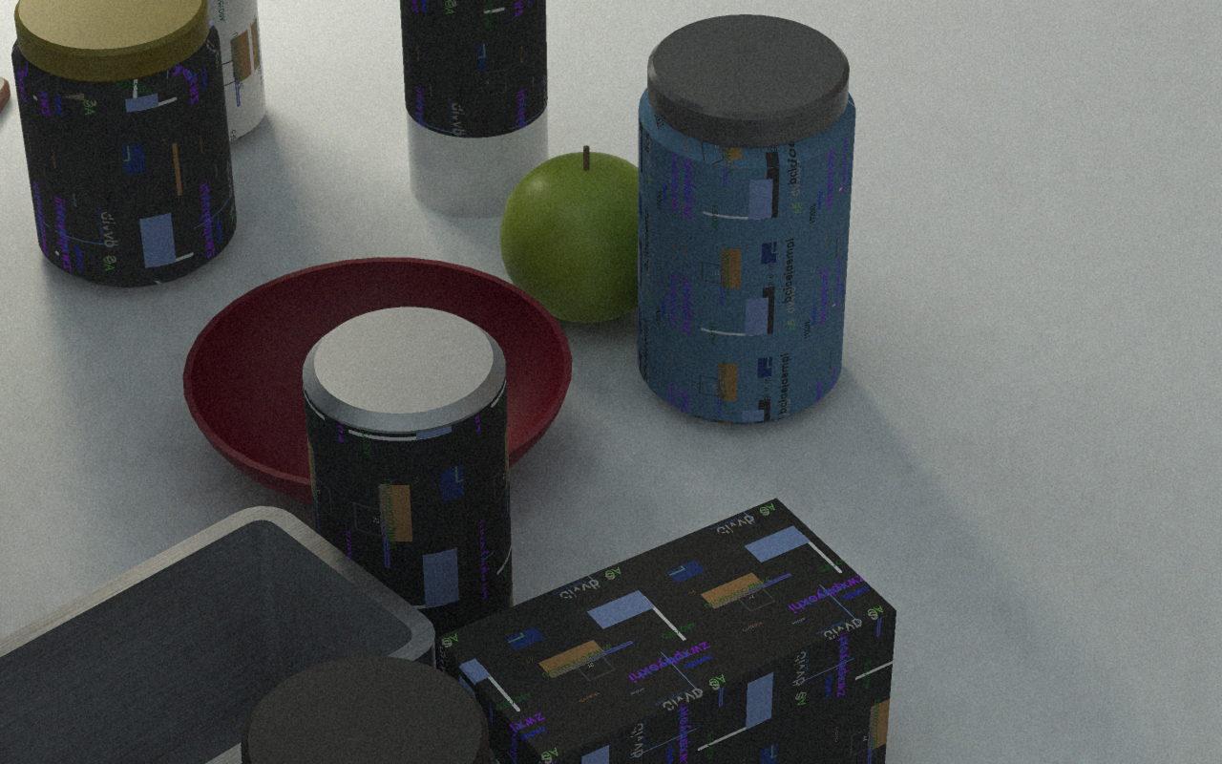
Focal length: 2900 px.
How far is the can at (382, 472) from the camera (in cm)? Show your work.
True span ≈ 6.4 cm
Opposite edges: (310, 475), (507, 469)
Span in the image = √((507 - 310)² + (475 - 469)²) = 197 px
Distance = focal length · true span / span in the image = 2900 · 6.4 / 197 = 94.2 cm
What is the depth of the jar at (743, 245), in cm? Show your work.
True span ≈ 15.4 cm
Opposite edges: (739, 424), (749, 15)
Span in the image = √((749 - 739)² + (424 - 15)²) = 409 px
Distance = focal length · true span / span in the image = 2900 · 15.4 / 409 = 109.2 cm
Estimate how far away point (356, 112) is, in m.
1.29
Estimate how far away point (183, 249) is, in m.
1.17
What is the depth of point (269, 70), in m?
1.32
